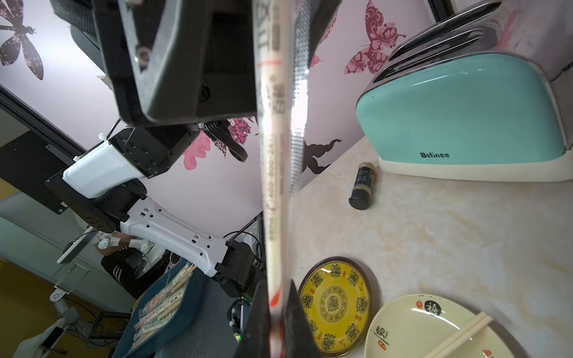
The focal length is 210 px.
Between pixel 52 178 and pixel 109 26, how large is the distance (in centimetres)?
34.8

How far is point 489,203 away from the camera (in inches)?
12.93

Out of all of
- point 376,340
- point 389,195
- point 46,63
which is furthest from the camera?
point 46,63

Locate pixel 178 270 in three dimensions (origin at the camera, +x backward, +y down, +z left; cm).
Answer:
(-78.0, 32.2, 40.7)

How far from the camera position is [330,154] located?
731 millimetres

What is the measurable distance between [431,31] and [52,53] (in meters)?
0.849

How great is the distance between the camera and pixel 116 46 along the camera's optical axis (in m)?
0.090

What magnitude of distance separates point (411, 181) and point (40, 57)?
0.929m

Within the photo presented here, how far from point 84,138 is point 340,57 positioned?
783 millimetres

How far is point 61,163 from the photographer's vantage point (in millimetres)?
623

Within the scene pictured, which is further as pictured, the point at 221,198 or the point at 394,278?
the point at 221,198

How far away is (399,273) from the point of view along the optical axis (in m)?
0.346

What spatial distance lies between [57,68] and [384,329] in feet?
2.915

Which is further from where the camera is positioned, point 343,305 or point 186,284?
point 186,284

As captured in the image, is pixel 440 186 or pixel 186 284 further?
pixel 186 284

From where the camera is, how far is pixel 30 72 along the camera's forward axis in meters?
0.504

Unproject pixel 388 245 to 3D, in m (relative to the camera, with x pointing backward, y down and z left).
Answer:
(-0.389, 0.110, -0.182)

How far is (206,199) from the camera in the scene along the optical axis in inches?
28.94

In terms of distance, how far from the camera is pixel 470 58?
254 millimetres

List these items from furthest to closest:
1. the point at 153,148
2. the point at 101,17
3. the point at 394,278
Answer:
1. the point at 394,278
2. the point at 153,148
3. the point at 101,17

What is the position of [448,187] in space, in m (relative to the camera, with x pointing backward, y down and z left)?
(-0.385, 0.014, -0.284)

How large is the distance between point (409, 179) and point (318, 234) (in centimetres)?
23.0

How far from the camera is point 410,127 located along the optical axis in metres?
0.359
